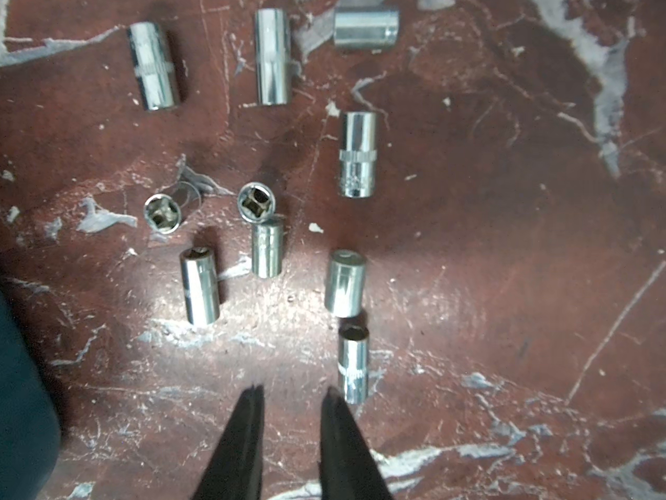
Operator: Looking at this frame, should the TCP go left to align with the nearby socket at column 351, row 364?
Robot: no
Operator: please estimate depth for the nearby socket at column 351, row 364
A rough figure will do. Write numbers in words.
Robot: thirteen centimetres
